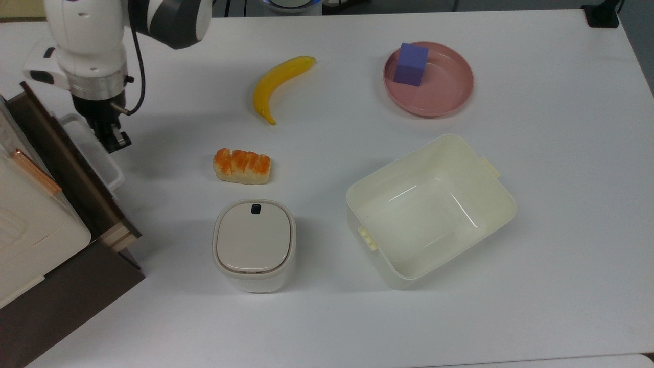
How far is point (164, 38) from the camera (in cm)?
62.6
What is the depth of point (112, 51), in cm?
59.3
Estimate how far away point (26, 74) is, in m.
0.622
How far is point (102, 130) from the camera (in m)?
0.739
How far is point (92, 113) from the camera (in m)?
0.676
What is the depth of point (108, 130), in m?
0.712
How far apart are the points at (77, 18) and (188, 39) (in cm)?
14.3
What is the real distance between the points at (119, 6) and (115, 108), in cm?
17.3
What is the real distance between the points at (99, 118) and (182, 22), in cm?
20.6
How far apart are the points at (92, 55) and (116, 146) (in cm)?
17.9
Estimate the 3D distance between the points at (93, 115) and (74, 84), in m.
0.069
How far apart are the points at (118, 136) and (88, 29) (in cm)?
21.5
